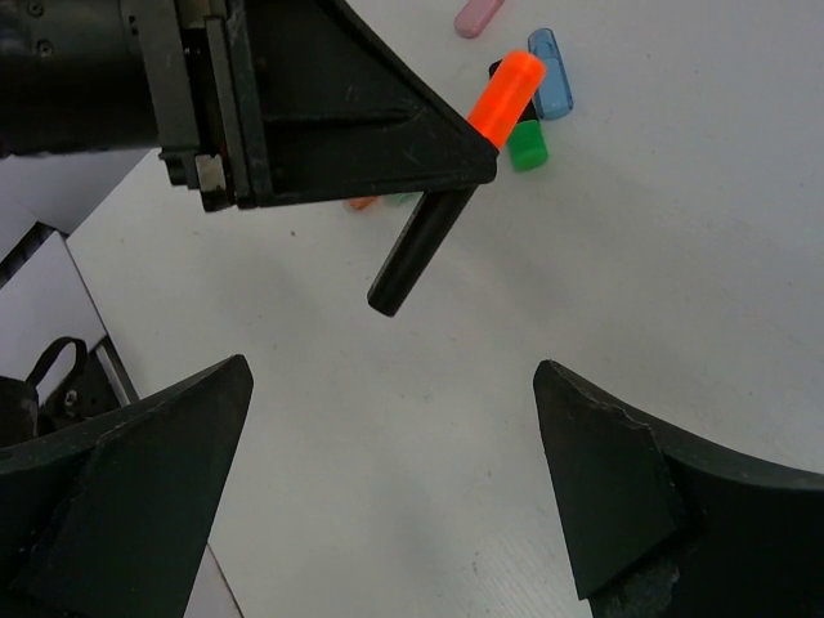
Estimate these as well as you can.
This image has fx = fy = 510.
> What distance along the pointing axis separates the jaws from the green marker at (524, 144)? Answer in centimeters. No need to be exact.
25
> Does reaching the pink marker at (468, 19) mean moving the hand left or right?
right
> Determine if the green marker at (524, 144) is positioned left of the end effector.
No.
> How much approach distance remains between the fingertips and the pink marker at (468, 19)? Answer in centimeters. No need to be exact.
39
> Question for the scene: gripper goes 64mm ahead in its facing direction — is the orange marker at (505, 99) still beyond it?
Yes.
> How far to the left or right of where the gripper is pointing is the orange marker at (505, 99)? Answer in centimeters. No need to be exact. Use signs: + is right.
4
